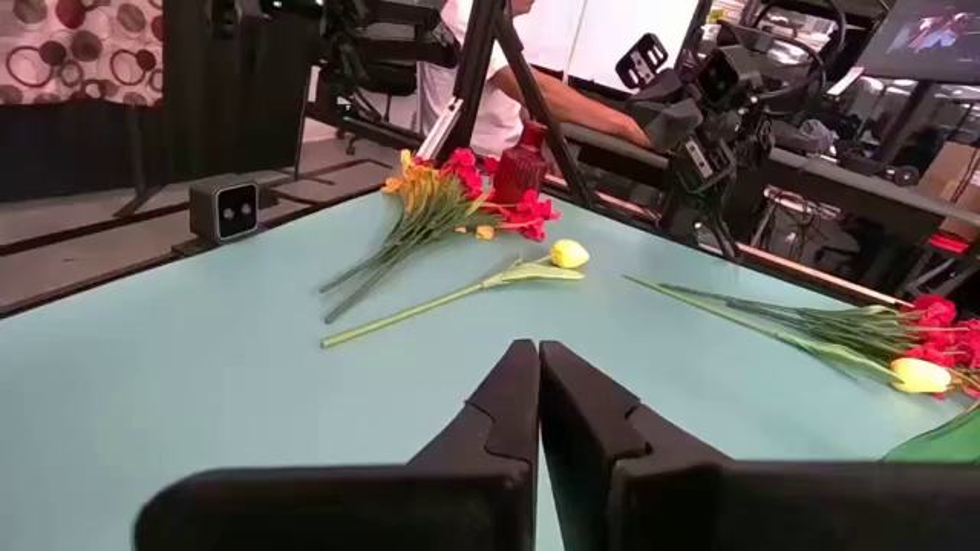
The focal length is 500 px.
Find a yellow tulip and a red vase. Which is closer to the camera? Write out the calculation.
Yellow tulip: pixel (927, 377), depth ≈ 48.7 cm
Red vase: pixel (522, 169), depth ≈ 59.1 cm
Comparison: 48.7 < 59.1
Closer: yellow tulip
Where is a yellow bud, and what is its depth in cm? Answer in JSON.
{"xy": [570, 254], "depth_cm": 53.7}
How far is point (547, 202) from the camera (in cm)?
63.3
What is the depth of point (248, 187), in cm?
41.7
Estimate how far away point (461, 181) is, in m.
0.60
